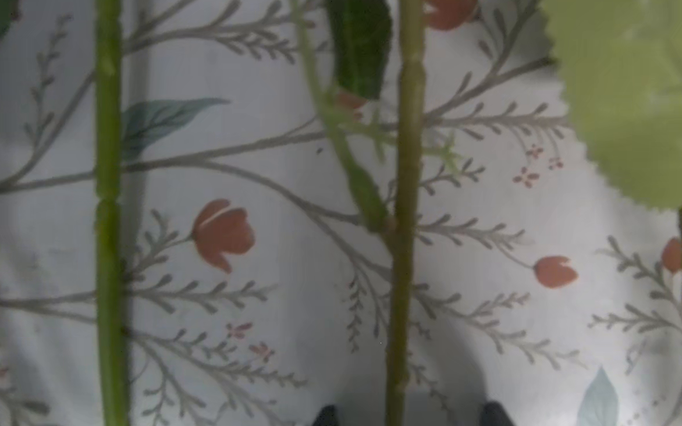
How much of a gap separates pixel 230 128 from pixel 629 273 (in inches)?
3.92

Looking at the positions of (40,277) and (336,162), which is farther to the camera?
(40,277)

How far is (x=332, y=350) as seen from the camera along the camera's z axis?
0.100 metres

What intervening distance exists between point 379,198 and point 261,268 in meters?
0.033

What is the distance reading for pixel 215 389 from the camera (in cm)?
10.8

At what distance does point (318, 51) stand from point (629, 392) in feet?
0.350

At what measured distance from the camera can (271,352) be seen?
10.4 centimetres

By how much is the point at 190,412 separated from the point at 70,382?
3.2 cm

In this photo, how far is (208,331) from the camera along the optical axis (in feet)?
0.350

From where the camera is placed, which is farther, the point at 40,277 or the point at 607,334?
the point at 40,277

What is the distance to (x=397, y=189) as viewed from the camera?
0.091 metres

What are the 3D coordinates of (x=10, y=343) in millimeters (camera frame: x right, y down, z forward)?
(-83, 31, 118)

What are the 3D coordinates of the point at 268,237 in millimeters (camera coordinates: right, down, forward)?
(-17, 5, 100)

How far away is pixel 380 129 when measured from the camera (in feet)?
0.296

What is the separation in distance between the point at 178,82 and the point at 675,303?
0.416ft

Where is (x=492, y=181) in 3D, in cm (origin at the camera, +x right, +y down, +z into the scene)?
(3.6, -0.7, 8.6)

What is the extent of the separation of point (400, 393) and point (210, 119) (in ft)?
0.253

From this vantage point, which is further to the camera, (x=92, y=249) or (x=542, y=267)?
(x=92, y=249)

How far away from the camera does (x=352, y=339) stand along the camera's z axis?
9.9 cm

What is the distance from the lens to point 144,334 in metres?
0.110

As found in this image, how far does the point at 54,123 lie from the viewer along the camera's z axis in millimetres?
107
